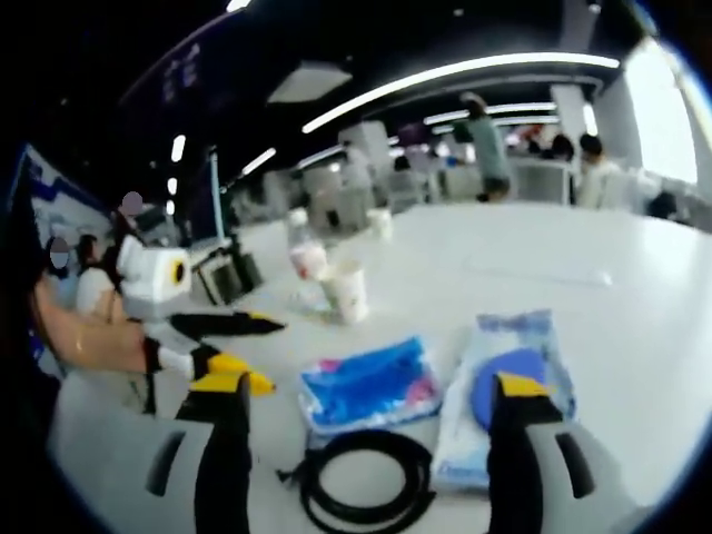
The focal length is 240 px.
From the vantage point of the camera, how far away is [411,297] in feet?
1.254

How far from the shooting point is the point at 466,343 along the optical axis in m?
0.256

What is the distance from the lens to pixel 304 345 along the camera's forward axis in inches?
12.97

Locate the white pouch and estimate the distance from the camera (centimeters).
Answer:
(460, 437), 14.4 centimeters

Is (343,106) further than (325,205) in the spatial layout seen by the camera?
No

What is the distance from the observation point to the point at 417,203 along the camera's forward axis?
112.90 inches

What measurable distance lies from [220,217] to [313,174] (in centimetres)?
461.9

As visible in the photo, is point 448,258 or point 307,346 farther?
point 448,258

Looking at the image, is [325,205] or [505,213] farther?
[325,205]

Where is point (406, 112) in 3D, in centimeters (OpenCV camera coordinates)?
(96.6, -374.7, 460.3)

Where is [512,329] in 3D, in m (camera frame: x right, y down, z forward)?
(0.171, 0.068, 0.232)

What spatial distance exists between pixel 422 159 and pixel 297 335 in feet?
10.986

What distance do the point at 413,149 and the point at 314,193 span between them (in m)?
2.396

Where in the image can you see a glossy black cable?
(362, 478)

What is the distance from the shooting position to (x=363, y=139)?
187.40 inches

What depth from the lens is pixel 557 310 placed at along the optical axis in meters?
0.244

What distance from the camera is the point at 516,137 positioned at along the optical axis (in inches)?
157.31

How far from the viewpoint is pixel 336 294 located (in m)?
0.331

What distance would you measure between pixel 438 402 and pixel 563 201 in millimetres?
1679
